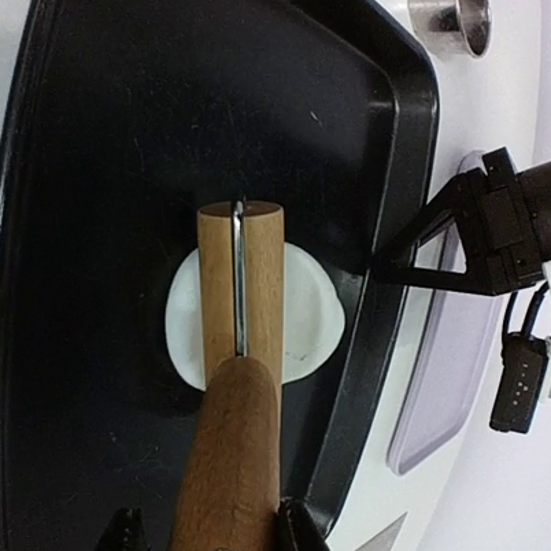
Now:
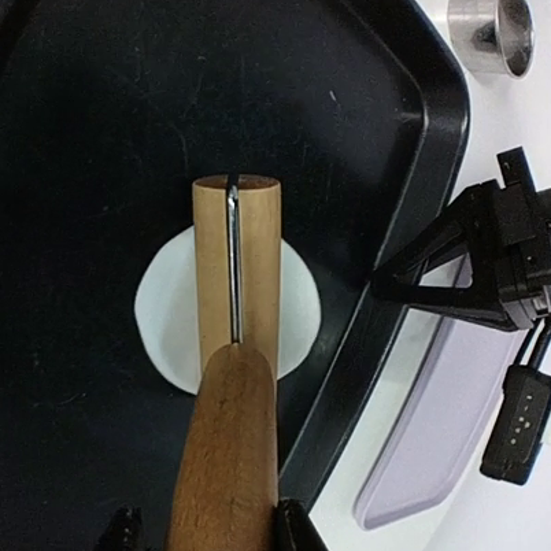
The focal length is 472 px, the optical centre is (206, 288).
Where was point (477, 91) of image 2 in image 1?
[437, 59]
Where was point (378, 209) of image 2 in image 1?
[368, 200]
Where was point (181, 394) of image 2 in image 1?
hidden
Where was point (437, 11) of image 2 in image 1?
out of view
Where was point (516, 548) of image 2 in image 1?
[536, 459]
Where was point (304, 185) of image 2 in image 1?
[304, 203]
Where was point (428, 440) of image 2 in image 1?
[439, 382]
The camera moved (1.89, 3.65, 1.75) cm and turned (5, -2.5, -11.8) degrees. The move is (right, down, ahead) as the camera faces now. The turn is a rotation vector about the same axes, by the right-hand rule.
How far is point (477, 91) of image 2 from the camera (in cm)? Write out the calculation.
Match in image 1: (437, 59)
Lens distortion: too large to triangulate
Depth ≈ 27.8 cm
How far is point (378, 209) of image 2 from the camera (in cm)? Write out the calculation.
Match in image 1: (368, 200)
Lens distortion: too large to triangulate
Depth ≈ 24.5 cm
